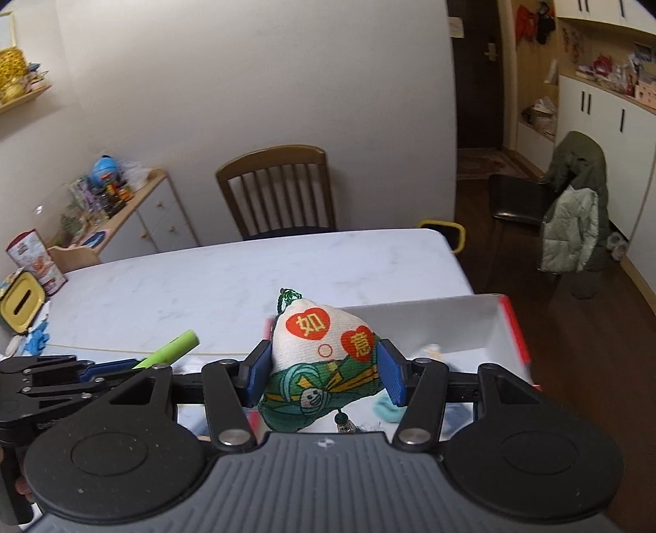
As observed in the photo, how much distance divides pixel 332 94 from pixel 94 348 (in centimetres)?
111.5

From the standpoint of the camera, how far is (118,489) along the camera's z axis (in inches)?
1.32

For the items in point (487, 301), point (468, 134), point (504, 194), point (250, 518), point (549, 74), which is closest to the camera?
point (250, 518)

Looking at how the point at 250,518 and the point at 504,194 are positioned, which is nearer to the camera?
the point at 250,518

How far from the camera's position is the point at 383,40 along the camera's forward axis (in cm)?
86.6

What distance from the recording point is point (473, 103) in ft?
7.367

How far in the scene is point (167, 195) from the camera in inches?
48.37

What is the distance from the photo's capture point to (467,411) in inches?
11.30

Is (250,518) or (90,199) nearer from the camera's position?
(250,518)

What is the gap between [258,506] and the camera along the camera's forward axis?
3.8 centimetres

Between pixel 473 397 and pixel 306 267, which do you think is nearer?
pixel 473 397

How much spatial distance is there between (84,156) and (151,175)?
37.2 centimetres

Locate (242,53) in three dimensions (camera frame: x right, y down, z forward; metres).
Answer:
(-0.312, -0.821, 0.901)

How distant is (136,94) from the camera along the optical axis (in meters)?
0.955

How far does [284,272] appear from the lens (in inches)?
22.78

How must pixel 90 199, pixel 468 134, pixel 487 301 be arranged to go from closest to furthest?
1. pixel 487 301
2. pixel 90 199
3. pixel 468 134

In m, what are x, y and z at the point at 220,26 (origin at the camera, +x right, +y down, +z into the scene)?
(-0.390, -0.921, 0.815)

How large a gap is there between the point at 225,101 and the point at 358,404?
1157 millimetres

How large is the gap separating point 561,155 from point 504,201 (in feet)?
1.319

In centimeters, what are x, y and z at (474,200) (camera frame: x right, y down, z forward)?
(107.9, -53.3, 200.1)

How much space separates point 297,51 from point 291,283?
0.904 meters

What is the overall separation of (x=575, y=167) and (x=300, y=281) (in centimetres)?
121.9

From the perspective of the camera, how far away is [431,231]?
0.592m
